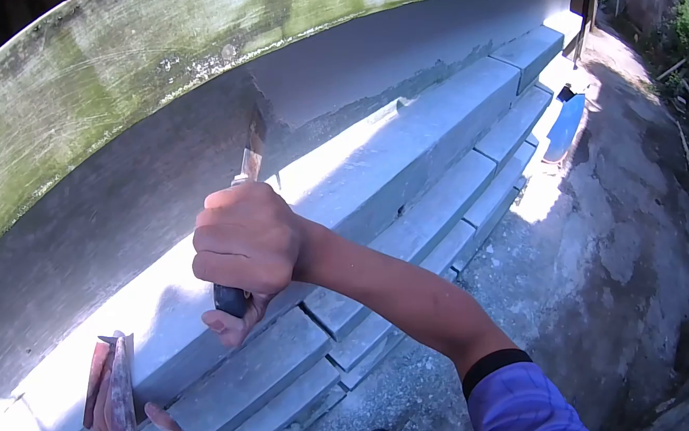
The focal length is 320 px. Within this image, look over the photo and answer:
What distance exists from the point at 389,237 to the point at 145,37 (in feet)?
1.94

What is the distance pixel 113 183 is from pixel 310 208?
209 mm

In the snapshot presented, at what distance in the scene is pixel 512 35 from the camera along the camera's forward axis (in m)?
0.69

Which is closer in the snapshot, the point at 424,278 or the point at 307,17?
the point at 307,17

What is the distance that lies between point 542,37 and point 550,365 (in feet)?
5.03

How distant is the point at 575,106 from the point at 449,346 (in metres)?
2.25

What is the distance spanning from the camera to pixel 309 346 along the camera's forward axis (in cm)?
52.0

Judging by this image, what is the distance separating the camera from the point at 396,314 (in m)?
0.30

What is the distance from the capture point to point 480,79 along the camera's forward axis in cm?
53.6

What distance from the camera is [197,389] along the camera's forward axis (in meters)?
0.47

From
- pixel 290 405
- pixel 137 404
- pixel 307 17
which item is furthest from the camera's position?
pixel 290 405

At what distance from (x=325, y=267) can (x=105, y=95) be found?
0.21m

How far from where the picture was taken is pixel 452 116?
453 millimetres

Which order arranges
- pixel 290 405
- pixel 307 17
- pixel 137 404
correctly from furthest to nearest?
pixel 290 405 > pixel 137 404 > pixel 307 17

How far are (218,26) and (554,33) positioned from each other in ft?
3.80

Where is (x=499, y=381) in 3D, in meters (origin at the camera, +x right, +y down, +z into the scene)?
(0.144, 0.145, 0.237)

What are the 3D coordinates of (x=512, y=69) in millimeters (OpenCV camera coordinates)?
(364, -314, 566)

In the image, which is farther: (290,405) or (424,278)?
(290,405)

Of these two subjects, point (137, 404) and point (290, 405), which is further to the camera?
point (290, 405)

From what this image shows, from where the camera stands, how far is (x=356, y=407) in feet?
4.21

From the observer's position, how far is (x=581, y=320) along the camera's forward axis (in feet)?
4.57

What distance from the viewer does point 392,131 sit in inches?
17.19

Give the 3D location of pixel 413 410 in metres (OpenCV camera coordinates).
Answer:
(0.343, 0.897, 1.274)
